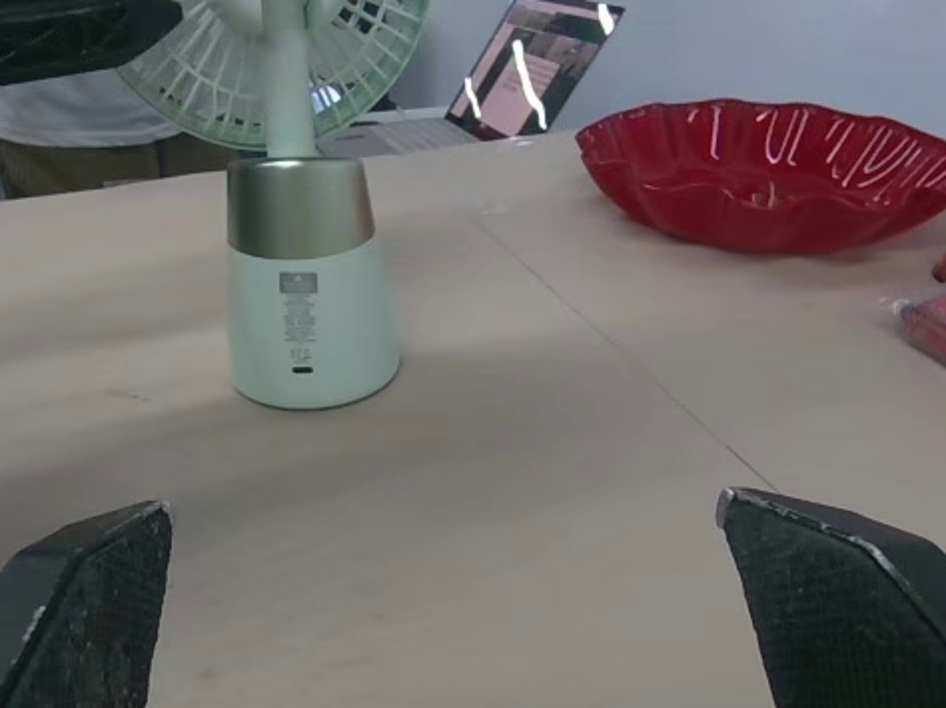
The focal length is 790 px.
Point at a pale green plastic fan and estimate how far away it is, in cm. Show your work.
Location: (208, 74)
Endpoints: (138, 58), (410, 58)
Span in pixels = 410 - 138 = 272 px
Physical span ≈ 11.0 cm
Distance = focal length · physical span / span in pixels = 790 · 11.0 / 272 = 31.9 cm
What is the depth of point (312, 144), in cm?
32.1
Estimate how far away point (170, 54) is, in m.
0.30
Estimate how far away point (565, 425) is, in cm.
33.4
